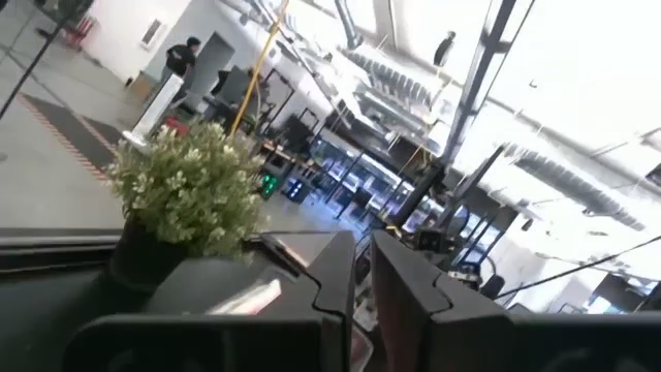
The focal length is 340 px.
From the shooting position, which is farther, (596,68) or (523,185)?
(523,185)

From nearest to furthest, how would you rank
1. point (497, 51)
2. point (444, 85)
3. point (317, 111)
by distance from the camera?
point (497, 51)
point (444, 85)
point (317, 111)

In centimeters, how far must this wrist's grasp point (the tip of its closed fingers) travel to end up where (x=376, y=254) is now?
1.7

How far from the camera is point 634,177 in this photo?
358.5cm

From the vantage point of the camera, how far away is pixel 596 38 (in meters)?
2.528

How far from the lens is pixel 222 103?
435.6 cm

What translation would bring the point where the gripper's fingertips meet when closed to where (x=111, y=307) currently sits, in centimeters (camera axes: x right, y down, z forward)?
(-25.0, 10.8, 24.7)

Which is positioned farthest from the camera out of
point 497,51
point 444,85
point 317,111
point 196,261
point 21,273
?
point 317,111

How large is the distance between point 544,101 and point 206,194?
399.8cm

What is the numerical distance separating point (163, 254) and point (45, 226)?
1.920 meters

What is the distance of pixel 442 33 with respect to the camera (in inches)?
136.25

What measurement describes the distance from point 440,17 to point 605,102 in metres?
1.706

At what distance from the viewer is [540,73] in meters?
3.146

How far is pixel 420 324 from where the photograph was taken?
0.208 feet

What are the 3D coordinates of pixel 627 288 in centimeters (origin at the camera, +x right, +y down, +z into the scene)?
(377.4, 127.6, 424.3)

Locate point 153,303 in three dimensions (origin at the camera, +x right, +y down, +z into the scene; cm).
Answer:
(-22.0, 13.9, 40.6)

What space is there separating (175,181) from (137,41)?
5.788m

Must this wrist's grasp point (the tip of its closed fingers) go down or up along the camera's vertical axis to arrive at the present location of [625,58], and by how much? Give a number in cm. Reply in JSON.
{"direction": "up", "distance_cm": 101.5}

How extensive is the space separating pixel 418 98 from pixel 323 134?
1553 mm

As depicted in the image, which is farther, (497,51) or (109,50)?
(109,50)

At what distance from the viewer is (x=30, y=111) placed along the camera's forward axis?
2.881 metres

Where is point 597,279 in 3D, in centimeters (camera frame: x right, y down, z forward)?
(353.2, 120.5, 441.9)

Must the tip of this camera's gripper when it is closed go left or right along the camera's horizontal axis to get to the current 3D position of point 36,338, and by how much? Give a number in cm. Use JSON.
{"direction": "left", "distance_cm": 26.0}

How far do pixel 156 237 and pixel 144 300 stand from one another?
0.094 m

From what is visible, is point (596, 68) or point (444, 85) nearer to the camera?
point (596, 68)

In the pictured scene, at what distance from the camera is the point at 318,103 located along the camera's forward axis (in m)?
5.134

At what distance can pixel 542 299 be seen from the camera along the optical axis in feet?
14.891
